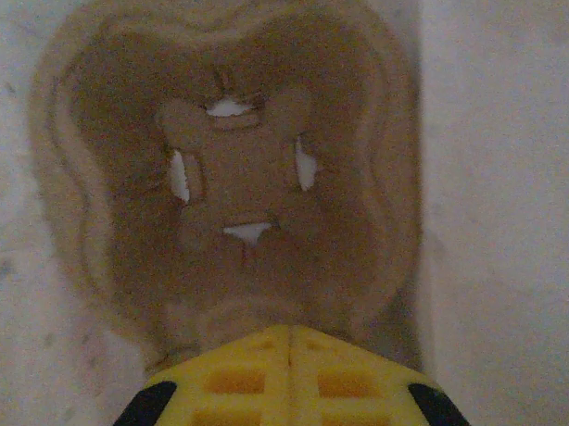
Prompt: does the pulp cup carrier seen at (237, 176) sit closer to the lens than the surface at (383, 279) does
(Y/N)
Response: N.

Prompt: So how far is the surface at (248, 228) from the pulp cup carrier seen at (237, 176) (centimetres)? Leave out the unit.
Response: 1.9

Prompt: Would you say the surface at (252, 218) lies more than 28 centimeters from where the camera is? (Y/N)
Response: N.

Prompt: The surface at (278, 155) — depth (centimetres)? Leave out the unit.
Response: 12.4

